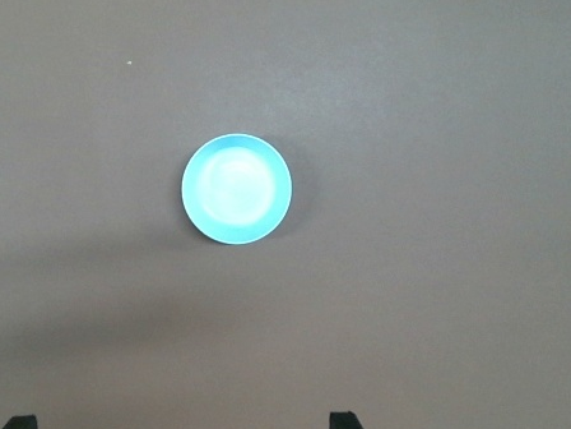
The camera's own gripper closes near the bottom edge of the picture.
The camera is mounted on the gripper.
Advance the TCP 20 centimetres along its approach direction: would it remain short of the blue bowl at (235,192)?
Yes.
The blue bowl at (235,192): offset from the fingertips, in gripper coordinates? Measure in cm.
right by 3.5, up by 6.9, forward by 42.1
